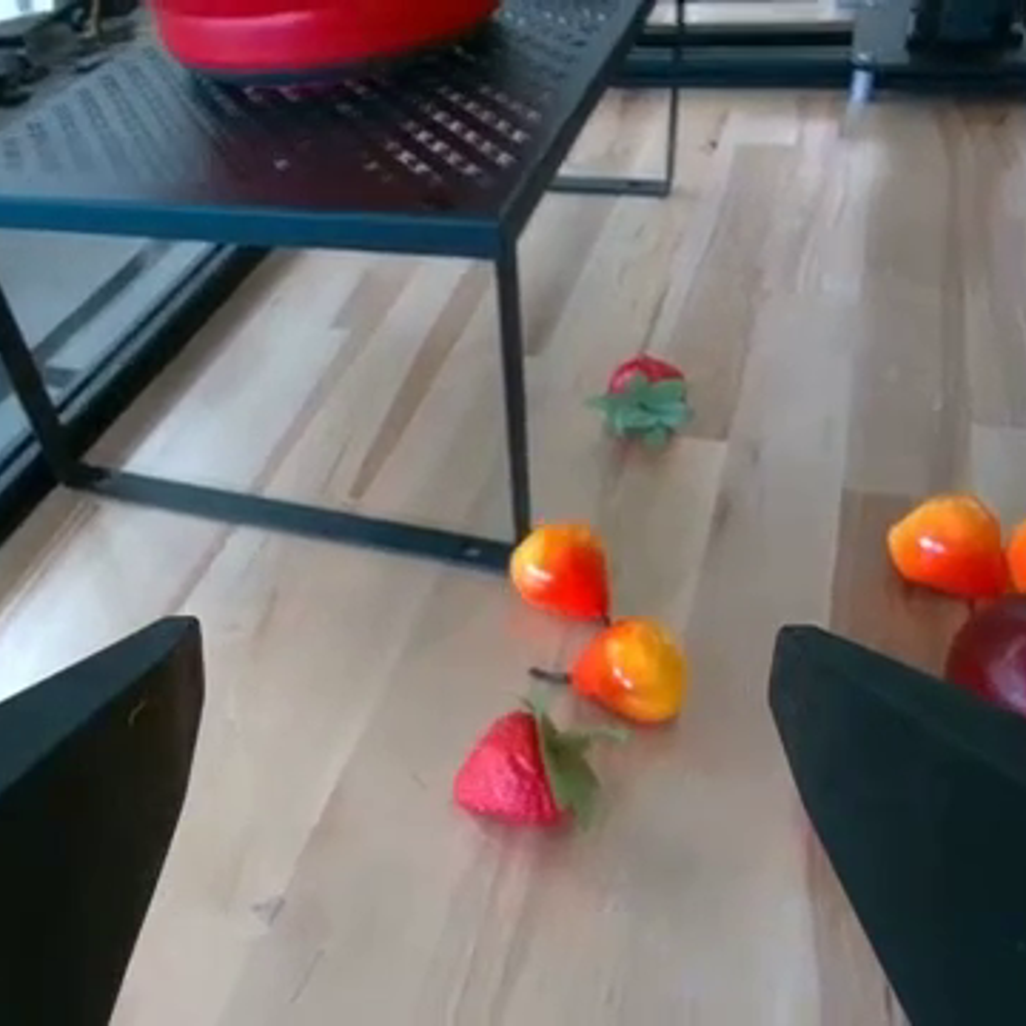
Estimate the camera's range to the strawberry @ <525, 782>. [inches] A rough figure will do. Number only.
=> 10
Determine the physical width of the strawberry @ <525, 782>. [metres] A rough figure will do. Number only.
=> 0.04
